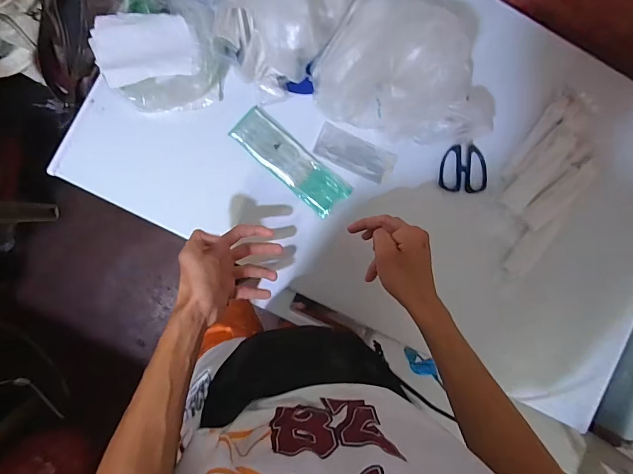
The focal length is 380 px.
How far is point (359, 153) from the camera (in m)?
0.594
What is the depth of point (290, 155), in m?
0.578
